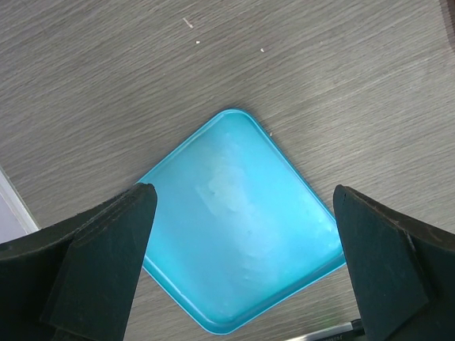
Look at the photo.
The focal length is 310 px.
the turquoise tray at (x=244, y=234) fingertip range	17.0 centimeters
